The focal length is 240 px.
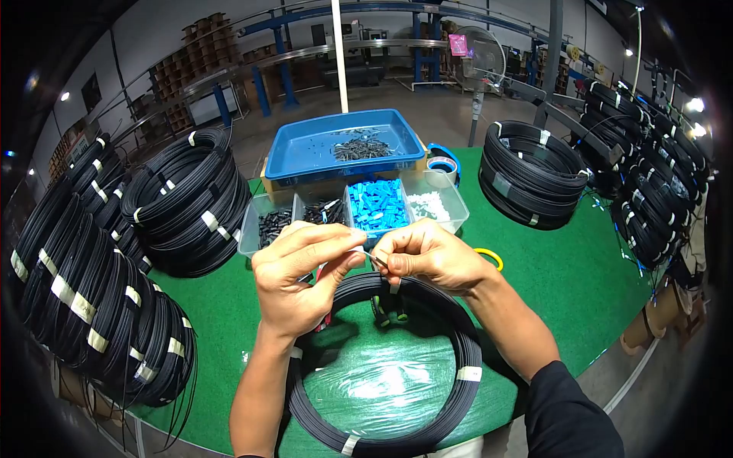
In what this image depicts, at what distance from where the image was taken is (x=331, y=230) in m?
0.198

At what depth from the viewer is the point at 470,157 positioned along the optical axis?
688 millimetres

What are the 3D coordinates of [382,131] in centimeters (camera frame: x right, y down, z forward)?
(4.5, -27.6, 62.7)

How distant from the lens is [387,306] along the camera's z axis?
397 mm

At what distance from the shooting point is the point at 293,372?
284mm

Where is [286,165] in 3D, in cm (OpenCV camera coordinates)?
(-19.6, -15.5, 54.0)

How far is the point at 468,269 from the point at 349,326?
0.245m

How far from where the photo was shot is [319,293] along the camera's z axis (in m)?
0.193

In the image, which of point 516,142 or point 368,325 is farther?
point 516,142

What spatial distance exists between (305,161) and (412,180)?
0.275m

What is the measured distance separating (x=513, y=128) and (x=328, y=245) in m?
0.654

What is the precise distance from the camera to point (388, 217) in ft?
1.534

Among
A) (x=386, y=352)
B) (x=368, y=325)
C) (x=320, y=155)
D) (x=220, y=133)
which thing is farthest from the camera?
(x=320, y=155)

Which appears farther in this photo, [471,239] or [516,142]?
[516,142]

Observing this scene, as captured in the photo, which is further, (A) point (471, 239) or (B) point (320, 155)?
(B) point (320, 155)

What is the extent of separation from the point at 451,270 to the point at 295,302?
14.3cm

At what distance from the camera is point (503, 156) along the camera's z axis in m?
0.442

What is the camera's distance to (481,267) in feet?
0.707

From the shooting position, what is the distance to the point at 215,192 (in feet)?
1.317

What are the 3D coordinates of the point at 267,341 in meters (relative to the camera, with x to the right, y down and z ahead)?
(-0.094, 0.107, 0.193)

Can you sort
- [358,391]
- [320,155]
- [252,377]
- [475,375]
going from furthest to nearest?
[320,155] > [358,391] > [475,375] > [252,377]

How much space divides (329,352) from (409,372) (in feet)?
0.435

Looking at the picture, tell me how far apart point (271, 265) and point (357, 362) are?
9.90 inches
